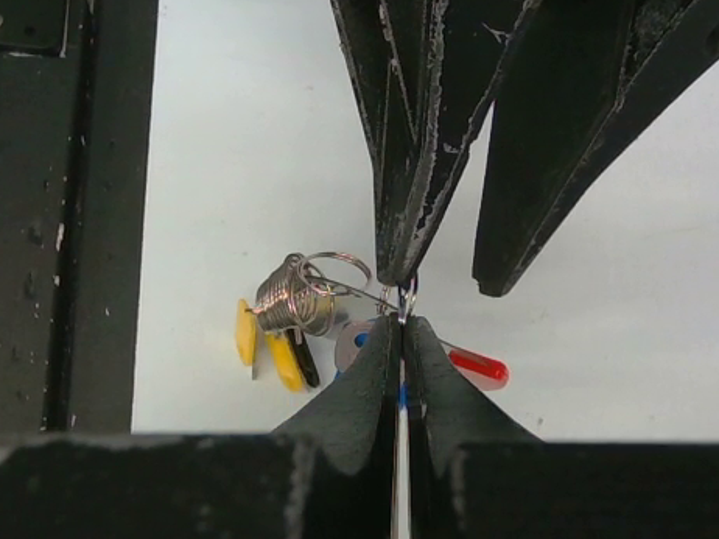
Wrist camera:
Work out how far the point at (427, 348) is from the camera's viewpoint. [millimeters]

117 millimeters, roughly.

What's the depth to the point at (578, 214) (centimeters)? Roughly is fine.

About 43 centimeters from the camera.

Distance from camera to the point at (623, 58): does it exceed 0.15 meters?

no

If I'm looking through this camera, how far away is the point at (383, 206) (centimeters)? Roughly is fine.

About 14 centimeters.

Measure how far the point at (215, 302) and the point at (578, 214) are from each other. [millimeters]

~259 millimeters

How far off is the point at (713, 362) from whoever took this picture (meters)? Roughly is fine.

Its depth is about 0.43 meters.

